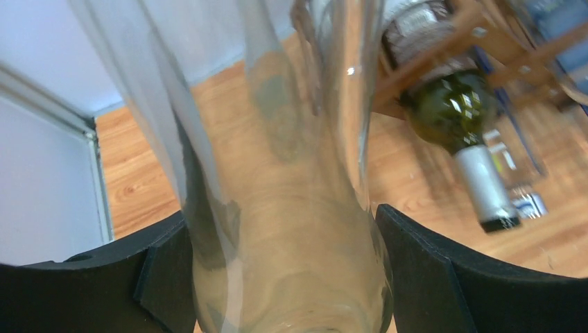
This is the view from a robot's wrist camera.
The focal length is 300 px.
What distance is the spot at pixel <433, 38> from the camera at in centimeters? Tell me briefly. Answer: Depth: 25.7 centimeters.
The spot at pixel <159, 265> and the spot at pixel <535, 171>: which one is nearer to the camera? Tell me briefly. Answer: The spot at pixel <159, 265>, it seems.
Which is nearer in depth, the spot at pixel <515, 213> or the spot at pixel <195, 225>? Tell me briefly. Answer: The spot at pixel <195, 225> sits closer.
